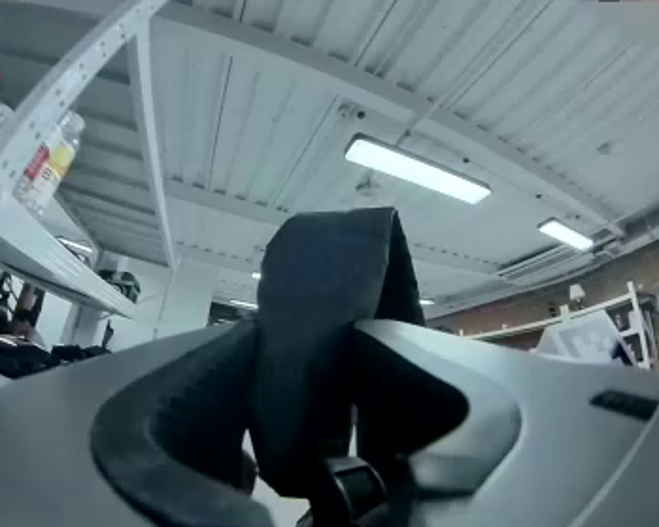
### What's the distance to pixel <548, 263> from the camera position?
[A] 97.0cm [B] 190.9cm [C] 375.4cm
C

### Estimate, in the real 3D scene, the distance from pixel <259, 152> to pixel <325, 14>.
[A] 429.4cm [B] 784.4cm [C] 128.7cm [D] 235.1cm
C

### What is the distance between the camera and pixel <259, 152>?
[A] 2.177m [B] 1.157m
A

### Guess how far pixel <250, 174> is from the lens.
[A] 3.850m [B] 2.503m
B

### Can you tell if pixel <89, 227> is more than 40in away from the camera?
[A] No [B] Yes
B

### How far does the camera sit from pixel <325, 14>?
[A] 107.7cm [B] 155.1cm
A

